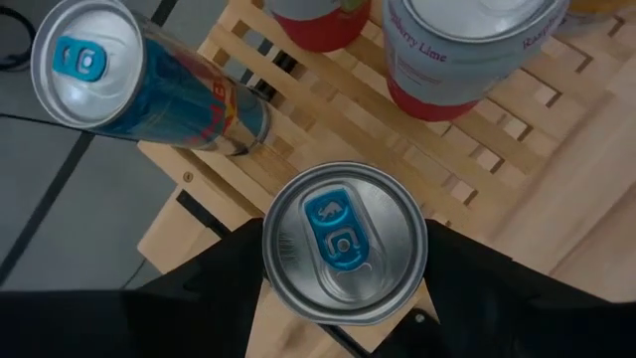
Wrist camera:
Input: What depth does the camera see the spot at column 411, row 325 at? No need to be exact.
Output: 37 cm
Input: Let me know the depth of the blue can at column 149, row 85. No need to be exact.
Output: 12 cm
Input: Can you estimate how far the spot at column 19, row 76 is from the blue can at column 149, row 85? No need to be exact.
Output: 212 cm
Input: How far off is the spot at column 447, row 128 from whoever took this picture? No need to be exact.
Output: 22 cm
